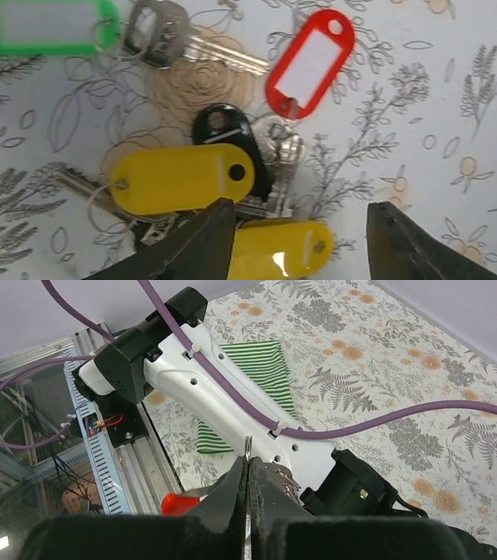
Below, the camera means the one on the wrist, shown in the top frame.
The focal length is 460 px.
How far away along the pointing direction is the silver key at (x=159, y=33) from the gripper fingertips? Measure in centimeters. 5.8 cm in the pointing direction.
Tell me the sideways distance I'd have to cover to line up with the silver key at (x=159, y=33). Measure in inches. 2.0 in to the left, roughly.
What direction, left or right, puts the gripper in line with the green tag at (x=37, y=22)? I'd say left.
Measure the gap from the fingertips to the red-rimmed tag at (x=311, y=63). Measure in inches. 2.5 in, roughly.
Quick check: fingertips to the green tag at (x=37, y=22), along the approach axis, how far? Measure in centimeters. Roughly 5.0 cm.
